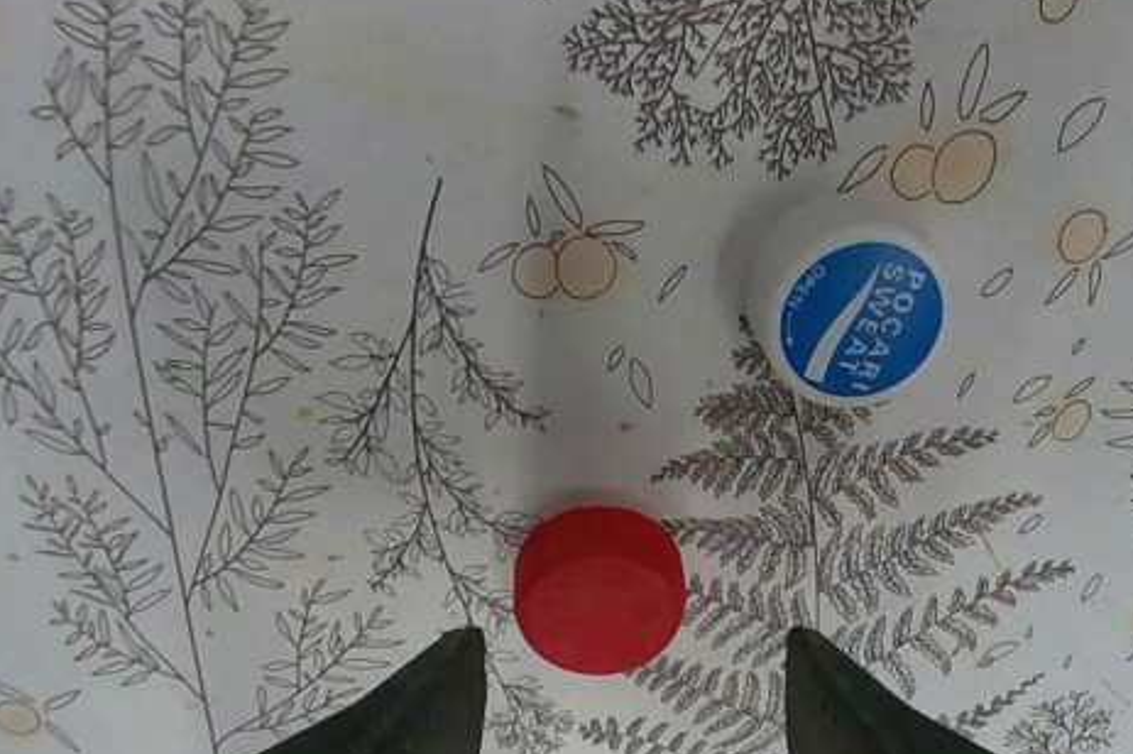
Q1. If I poke the left side of the red cap seen at <600, 574>, as seen in the image, does it move closer to the bottle seen at <845, 292>?
A1. yes

Q2. Looking at the front of a transparency of this image, is the bottle seen at <845, 292> on the right or left of the red cap seen at <600, 574>?
A2. right

